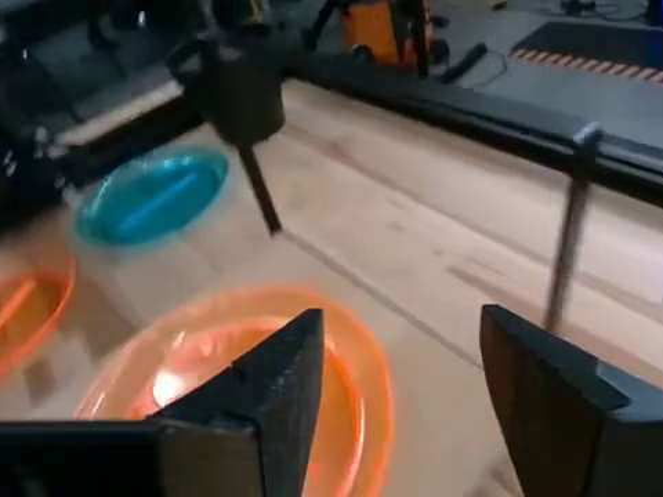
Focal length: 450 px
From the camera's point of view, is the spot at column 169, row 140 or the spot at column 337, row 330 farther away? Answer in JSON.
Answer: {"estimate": "spot at column 169, row 140"}
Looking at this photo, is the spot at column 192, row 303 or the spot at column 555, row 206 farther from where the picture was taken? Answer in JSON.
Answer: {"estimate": "spot at column 555, row 206"}
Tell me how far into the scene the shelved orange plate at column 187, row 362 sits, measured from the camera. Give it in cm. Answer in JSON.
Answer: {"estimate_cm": 24.9}
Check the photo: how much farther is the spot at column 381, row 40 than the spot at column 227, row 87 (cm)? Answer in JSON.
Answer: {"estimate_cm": 192.1}
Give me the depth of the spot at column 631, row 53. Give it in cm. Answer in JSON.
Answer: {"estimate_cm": 225.5}
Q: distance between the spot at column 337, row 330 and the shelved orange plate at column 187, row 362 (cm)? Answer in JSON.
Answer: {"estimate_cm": 8.5}
